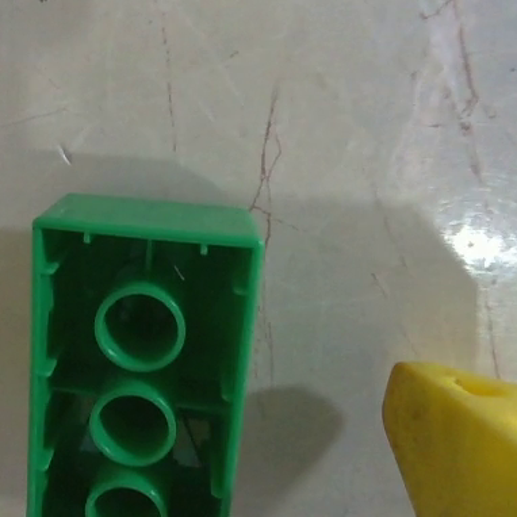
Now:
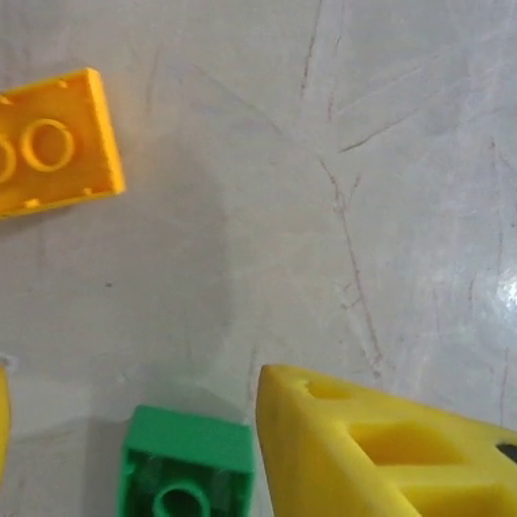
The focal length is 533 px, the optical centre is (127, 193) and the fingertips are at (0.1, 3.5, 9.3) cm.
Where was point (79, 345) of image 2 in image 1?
out of view
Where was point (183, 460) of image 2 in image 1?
[140, 239]
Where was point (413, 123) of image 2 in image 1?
out of view
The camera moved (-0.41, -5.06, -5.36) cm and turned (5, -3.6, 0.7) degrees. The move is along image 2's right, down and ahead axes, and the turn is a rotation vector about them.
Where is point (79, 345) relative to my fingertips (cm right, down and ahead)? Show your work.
Same point in image 1: out of view, so can't triangulate
Estimated depth ≈ 15.2 cm
Right of the camera = (x - centre x) × depth / focal length = (79 - 127) × 15.2 / 533 = -1.4 cm
Down from the camera = (y - centre y) × depth / focal length = (345 - 193) × 15.2 / 533 = 4.3 cm
From the fingertips = (right, down, depth) - fingertips = (-1.4, 4.3, 15.2) - (0.1, 3.5, 9.3) = (-1.5, 0.8, 5.9) cm
Would closing now pinch that exact spot? no
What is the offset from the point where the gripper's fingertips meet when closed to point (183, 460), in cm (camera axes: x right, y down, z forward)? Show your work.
Same point in image 1: (140, 239)
Lens distortion: small
Without the rotation = (140, 239) rotated by (-5, 3.6, -0.7) degrees = (175, 286)
Shift in y = 286 - 460 = -174 px
Pixels from centre = 286 - 193 = 93 px
Depth = (focal length × move down - pixels from centre × move ahead) / shift = (533 × (-5.06) - 93 × (-5.36)) / (-174) = (-2696.98 - (-498.48)) / (-174) = -2198.5 / (-174) = 12.6 cm
Right of the camera = (x - centre x) × depth / focal length = (183 - 127) × 12.6 / 533 = 1.3 cm
Down from the camera = (y - centre y) × depth / focal length = (460 - 193) × 12.6 / 533 = 6.3 cm
From the fingertips = (right, down, depth) - fingertips = (1.3, 6.3, 12.6) - (0.1, 3.5, 9.3) = (1.2, 2.8, 3.3) cm
Would closing now pinch that exact spot? no
